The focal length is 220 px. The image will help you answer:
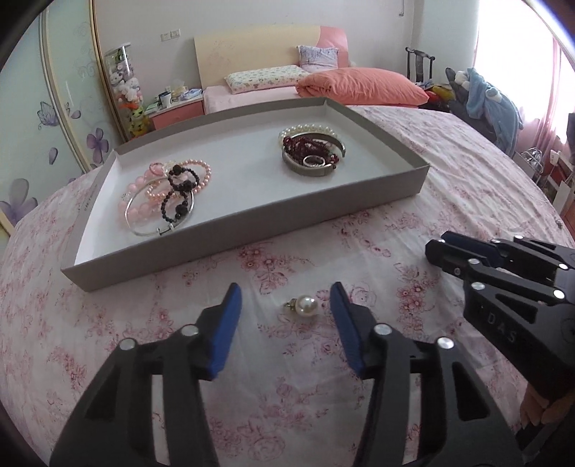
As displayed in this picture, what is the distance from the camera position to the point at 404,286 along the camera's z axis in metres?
0.129

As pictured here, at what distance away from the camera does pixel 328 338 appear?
0.112 metres

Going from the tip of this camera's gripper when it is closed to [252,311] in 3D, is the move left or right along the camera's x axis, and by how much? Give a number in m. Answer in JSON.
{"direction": "left", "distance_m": 0.020}

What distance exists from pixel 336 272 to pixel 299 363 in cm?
6.2

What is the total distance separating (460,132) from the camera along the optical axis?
12.59 inches

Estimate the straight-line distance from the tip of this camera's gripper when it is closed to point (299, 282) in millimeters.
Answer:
11

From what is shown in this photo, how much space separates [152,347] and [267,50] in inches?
86.55

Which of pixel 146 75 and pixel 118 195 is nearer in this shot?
pixel 118 195

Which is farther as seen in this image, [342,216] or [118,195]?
[118,195]

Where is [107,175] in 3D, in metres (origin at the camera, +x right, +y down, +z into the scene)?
(-0.223, -0.073, 0.200)

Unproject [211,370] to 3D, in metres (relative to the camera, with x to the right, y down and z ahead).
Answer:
(-0.026, 0.047, 0.062)

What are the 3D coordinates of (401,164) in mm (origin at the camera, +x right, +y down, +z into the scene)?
(116, -70, 193)

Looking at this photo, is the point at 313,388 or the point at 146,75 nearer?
the point at 313,388

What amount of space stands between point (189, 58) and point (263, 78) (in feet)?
2.523

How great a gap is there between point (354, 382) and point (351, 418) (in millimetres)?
22

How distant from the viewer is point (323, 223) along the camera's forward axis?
164mm

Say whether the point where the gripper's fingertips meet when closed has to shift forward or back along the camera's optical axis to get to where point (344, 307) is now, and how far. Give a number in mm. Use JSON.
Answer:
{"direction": "back", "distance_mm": 38}

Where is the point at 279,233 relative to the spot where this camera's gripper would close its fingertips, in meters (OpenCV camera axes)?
(-0.005, -0.036, 0.024)

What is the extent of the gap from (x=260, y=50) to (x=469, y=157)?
199.8 cm

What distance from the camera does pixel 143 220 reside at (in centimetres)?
17.0

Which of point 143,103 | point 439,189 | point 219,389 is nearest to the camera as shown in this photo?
point 219,389

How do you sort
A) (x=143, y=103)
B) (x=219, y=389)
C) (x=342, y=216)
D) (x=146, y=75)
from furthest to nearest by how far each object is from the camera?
(x=143, y=103), (x=146, y=75), (x=342, y=216), (x=219, y=389)

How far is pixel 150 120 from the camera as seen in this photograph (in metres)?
1.412

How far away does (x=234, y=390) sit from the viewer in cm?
9.3

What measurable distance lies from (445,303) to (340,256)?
0.084 m

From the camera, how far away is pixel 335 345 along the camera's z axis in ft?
0.356

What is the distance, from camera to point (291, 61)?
62.96 inches
